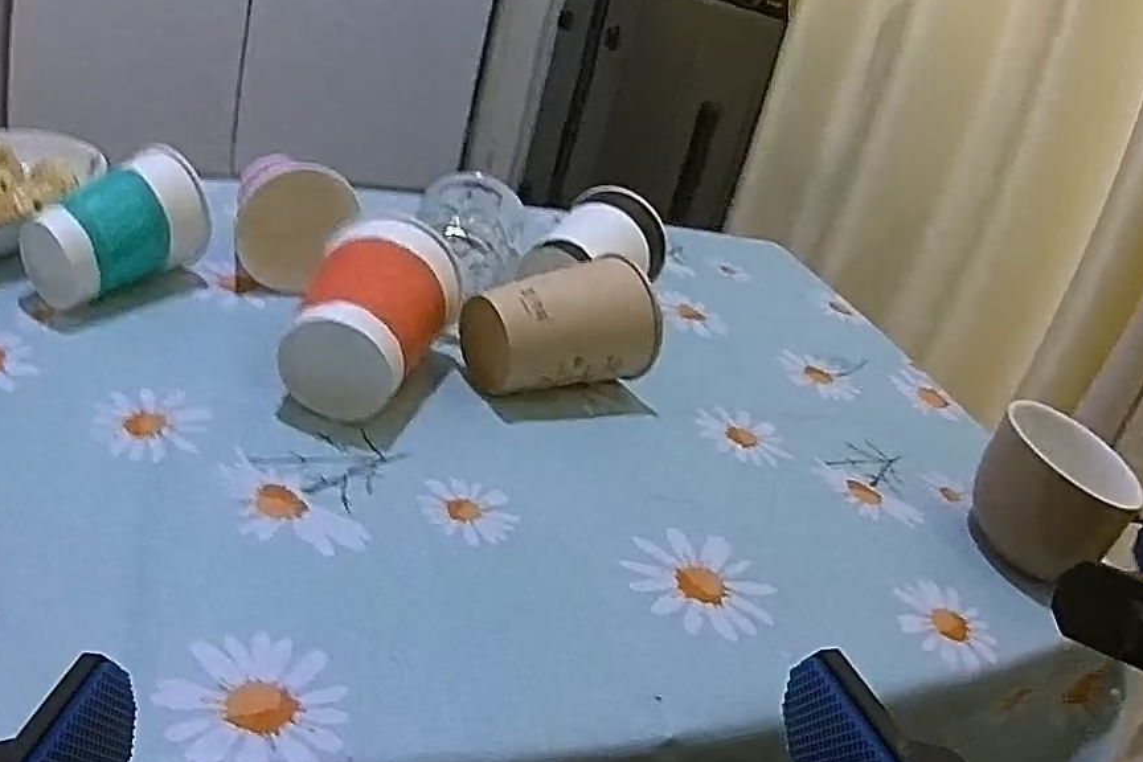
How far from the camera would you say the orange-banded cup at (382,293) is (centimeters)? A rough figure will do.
around 36cm
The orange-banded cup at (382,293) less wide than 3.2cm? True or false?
false
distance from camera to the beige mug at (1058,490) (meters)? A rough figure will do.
around 0.34m
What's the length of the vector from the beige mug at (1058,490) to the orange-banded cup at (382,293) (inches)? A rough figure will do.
around 14in
